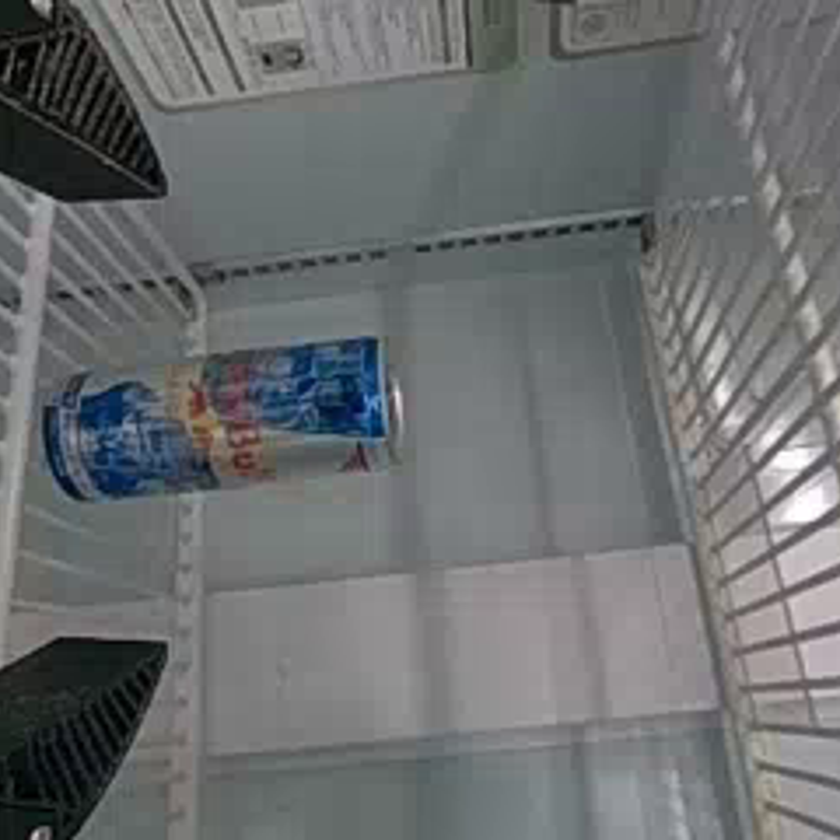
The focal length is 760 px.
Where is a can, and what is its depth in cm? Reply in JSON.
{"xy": [225, 421], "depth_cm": 27.9}
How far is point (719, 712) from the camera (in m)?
0.38
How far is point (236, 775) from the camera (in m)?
0.39
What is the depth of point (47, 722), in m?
0.14
